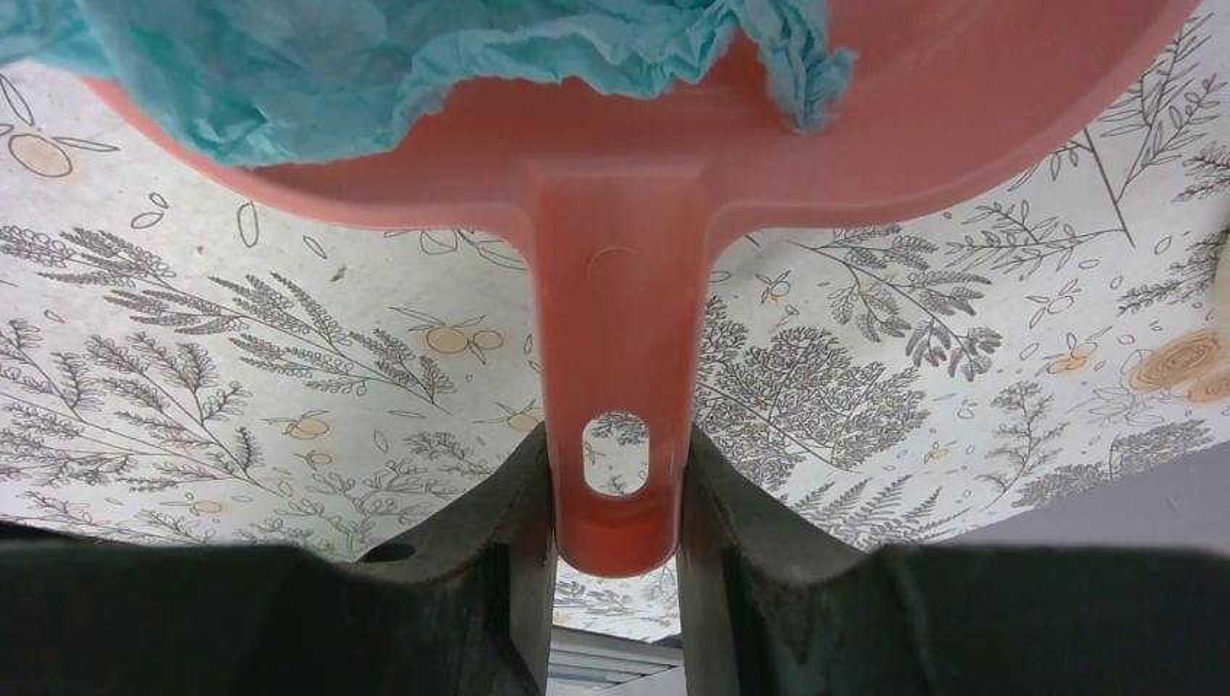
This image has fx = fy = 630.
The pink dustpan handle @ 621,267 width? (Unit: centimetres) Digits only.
2.5
